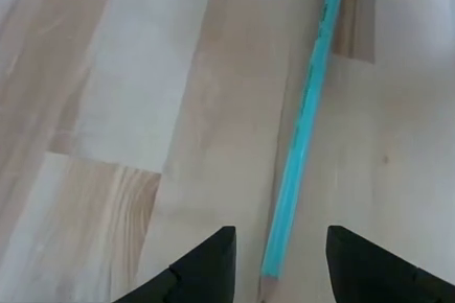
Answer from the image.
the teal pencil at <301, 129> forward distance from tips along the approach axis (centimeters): 5.6
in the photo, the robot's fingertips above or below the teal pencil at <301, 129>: below
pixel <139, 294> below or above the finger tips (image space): below
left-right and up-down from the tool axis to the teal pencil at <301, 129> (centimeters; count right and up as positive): [1.1, 2.6]
